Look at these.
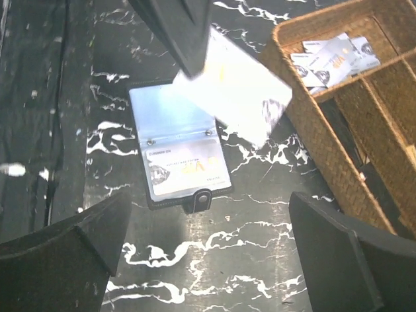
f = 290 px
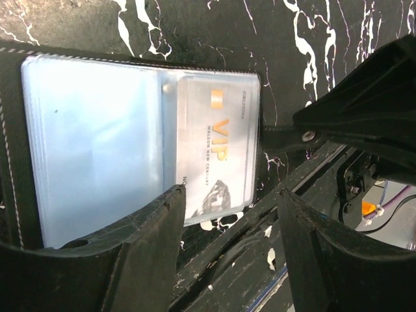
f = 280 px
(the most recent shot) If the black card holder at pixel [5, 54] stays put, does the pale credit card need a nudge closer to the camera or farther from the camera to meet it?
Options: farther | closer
closer
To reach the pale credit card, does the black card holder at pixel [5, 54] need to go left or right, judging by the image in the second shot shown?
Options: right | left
right
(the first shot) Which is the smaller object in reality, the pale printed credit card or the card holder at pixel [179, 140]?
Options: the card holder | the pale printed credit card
the pale printed credit card
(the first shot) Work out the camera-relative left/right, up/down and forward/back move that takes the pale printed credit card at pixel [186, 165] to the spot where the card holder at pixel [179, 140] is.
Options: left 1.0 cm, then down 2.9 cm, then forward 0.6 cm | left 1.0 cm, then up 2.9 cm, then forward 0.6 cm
left 1.0 cm, then up 2.9 cm, then forward 0.6 cm
